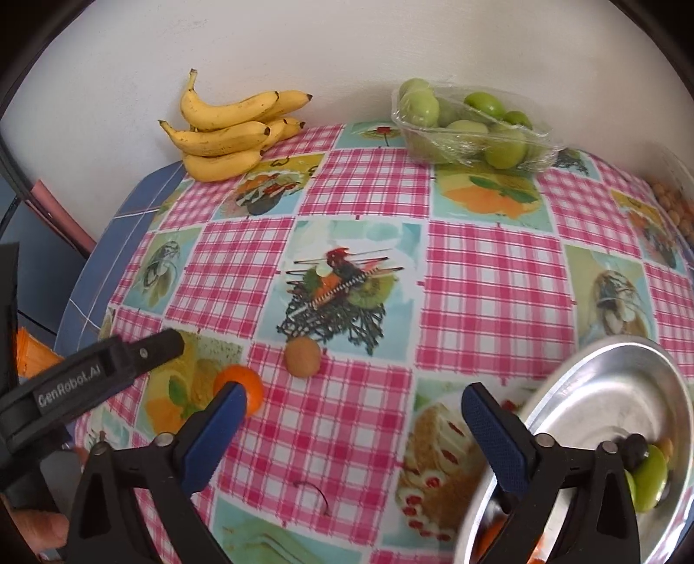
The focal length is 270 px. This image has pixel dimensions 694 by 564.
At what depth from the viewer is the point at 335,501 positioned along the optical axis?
0.14 meters

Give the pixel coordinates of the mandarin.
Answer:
[245,384]

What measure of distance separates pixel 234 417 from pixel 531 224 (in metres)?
0.26

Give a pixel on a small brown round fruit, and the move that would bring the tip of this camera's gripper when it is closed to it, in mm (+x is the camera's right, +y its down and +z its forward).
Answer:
(304, 358), offset (-31, -3, 35)

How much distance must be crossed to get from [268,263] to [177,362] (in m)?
0.13

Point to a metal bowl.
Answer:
[607, 391]

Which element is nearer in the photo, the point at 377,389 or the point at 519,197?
the point at 377,389

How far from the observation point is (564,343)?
0.484ft

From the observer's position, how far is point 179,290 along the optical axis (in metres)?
0.25

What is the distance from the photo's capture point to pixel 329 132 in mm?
323

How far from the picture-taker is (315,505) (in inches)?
5.41

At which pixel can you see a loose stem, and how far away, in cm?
(322, 496), 14.0 cm

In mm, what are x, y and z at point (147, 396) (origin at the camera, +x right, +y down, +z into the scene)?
(-204, 90, 197)

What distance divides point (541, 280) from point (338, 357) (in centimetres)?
16.7

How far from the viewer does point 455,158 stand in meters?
0.22

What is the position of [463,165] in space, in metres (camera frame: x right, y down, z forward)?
(0.121, -0.153, 0.243)

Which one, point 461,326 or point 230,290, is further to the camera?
point 230,290

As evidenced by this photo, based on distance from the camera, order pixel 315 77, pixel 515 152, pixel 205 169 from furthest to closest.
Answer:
pixel 205 169, pixel 315 77, pixel 515 152

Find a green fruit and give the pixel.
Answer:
(649,482)

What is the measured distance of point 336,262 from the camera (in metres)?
0.21

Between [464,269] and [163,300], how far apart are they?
302 mm

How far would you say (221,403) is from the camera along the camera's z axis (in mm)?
86
